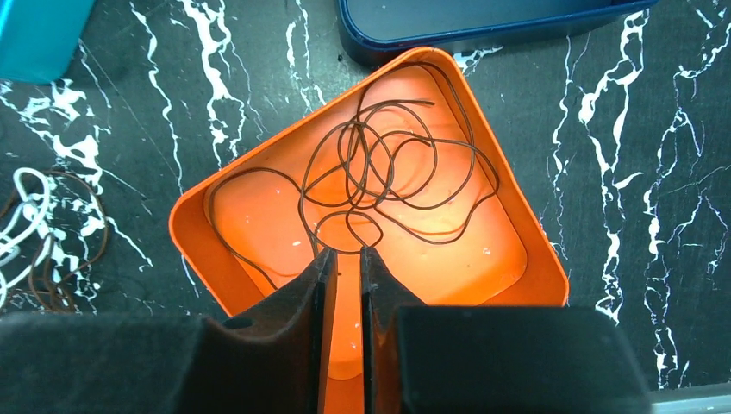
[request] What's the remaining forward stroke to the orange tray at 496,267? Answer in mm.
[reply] 65 millimetres
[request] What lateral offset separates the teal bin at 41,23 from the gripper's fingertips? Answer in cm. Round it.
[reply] 17 centimetres left
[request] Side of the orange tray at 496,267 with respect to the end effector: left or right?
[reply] right
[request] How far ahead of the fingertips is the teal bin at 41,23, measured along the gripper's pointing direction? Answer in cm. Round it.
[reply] 13 centimetres
